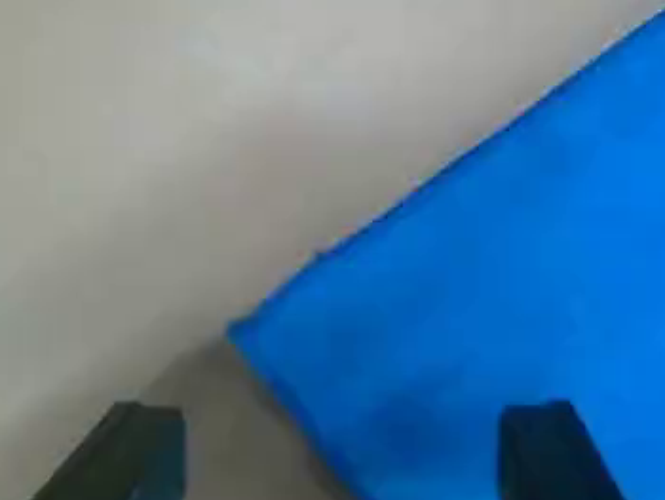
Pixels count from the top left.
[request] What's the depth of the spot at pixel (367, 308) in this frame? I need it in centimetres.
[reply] The camera is 26.2 cm from the spot at pixel (367, 308).
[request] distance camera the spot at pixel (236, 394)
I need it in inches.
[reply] The spot at pixel (236, 394) sits about 10.6 in away.
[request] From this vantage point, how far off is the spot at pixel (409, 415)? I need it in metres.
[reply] Roughly 0.266 m.
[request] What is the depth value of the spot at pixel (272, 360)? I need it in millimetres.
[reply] About 264 mm.
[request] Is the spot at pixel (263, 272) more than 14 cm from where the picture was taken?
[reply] yes
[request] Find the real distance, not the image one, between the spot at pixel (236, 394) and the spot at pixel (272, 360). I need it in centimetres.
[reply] Somewhere around 1.8 cm.
